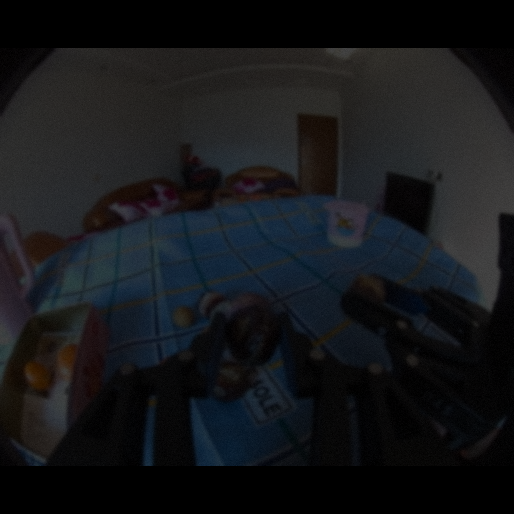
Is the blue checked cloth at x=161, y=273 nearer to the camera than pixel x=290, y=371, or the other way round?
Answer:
Pixel x=290, y=371
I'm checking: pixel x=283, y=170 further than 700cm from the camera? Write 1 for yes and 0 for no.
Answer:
0
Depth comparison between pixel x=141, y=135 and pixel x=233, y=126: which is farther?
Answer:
Pixel x=233, y=126
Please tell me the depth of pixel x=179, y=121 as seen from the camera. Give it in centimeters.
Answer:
333cm
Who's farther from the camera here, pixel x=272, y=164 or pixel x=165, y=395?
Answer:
Pixel x=272, y=164
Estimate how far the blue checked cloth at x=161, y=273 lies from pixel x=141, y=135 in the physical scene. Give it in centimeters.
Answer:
356cm
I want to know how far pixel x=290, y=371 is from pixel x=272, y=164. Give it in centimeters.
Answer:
433cm
